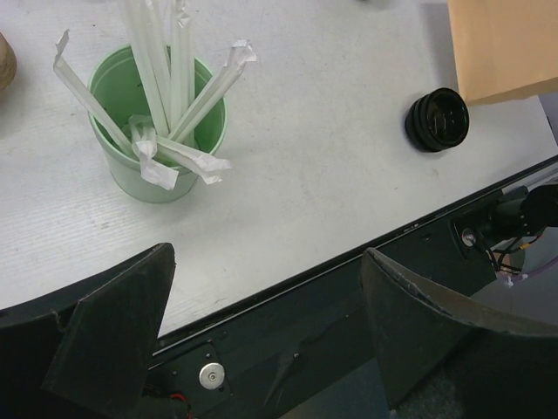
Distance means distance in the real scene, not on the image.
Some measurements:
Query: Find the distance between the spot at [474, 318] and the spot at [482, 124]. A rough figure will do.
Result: 65 cm or so.
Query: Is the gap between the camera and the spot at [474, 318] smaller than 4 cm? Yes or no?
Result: no
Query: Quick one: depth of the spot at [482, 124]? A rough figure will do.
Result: The depth is 61 cm.
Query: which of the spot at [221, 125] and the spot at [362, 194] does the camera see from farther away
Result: The spot at [362, 194] is more distant.
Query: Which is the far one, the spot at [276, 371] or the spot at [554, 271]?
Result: I'd go with the spot at [554, 271].
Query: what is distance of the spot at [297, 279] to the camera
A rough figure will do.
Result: It's 45 cm away.
